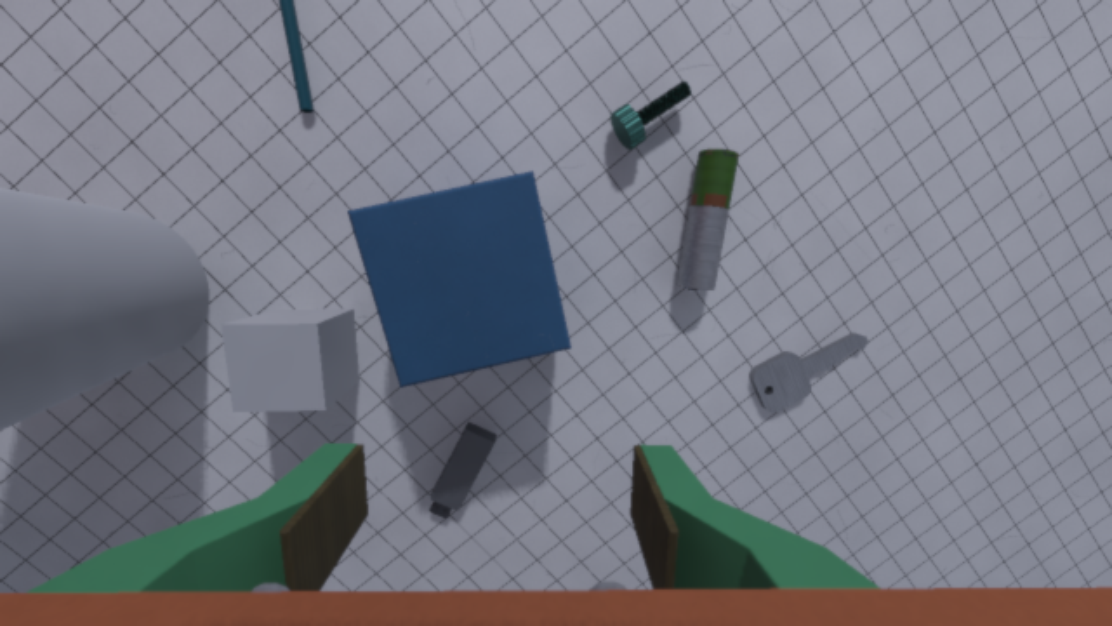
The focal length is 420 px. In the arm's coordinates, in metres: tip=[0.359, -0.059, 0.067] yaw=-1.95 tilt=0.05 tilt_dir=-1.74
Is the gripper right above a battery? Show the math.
Battery: at (708, 218)
Going straight down, the gripper lands at: (510, 380)
Offset right in the image ≈ 0.071 m
Offset up in the image ≈ 0.066 m
Image right, in the arm's axes = (cos(yaw), sin(yaw)) = (cos(-1.95), sin(-1.95)) = (-0.370, -0.929)
Image up, in the arm's axes = (-sin(yaw), cos(yaw)) = (0.929, -0.370)
Move = offset right · image right + offset up · image up = 0.071 · (-0.370, -0.929) + 0.066 · (0.929, -0.370) = (0.035, -0.090) m
Goal = tip + move = (0.359, -0.059) + (0.035, -0.090) = (0.394, -0.149) m
Distance to move = √(0.035² + (-0.090)²) = 0.097 m
Lined up (within 0.02 m)? 0.097 ≥ 0.02, so no
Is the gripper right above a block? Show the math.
Block: at (463, 279)
Going straight down, the gripper lands at: (510, 380)
Offset right in the image ≈ -0.012 m
Offset up in the image ≈ 0.046 m
Image right, in the arm's axes = (cos(yaw), sin(yaw)) = (cos(-1.95), sin(-1.95)) = (-0.370, -0.929)
Image up, in the arm's axes = (-sin(yaw), cos(yaw)) = (0.929, -0.370)
Move = offset right · image right + offset up · image up = -0.012 · (-0.370, -0.929) + 0.046 · (0.929, -0.370) = (0.047, -0.006) m
Goal = tip + move = (0.359, -0.059) + (0.047, -0.006) = (0.406, -0.065) m
Distance to move = √(0.047² + (-0.006)²) = 0.047 m
Lined up (within 0.02 m)? 0.047 ≥ 0.02, so no
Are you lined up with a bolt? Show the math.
Bolt: at (635, 122)
Going straight down, the gripper lands at: (510, 380)
Offset right in the image ≈ 0.042 m
Offset up in the image ≈ 0.097 m
Image right, in the arm's axes = (cos(yaw), sin(yaw)) = (cos(-1.95), sin(-1.95)) = (-0.370, -0.929)
Image up, in the arm's axes = (-sin(yaw), cos(yaw)) = (0.929, -0.370)
Move = offset right · image right + offset up · image up = 0.042 · (-0.370, -0.929) + 0.097 · (0.929, -0.370) = (0.075, -0.075) m
Goal = tip + move = (0.359, -0.059) + (0.075, -0.075) = (0.434, -0.134) m
Distance to move = √(0.075² + (-0.075)²) = 0.106 m
Lined up (within 0.02 m)? 0.106 ≥ 0.02, so no
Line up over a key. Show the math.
Key: at (798, 372)
Going straight down, the gripper lands at: (510, 380)
Offset right in the image ≈ 0.119 m
Offset up in the image ≈ 0.004 m
Image right, in the arm's axes = (cos(yaw), sin(yaw)) = (cos(-1.95), sin(-1.95)) = (-0.370, -0.929)
Image up, in the arm's axes = (-sin(yaw), cos(yaw)) = (0.929, -0.370)
Move = offset right · image right + offset up · image up = 0.119 · (-0.370, -0.929) + 0.004 · (0.929, -0.370) = (-0.040, -0.112) m
Goal = tip + move = (0.359, -0.059) + (-0.040, -0.112) = (0.319, -0.171) m
Distance to move = √((-0.040)² + (-0.112)²) = 0.119 m
Lined up before the move (within 0.02 m)? 0.119 ≥ 0.02, so no
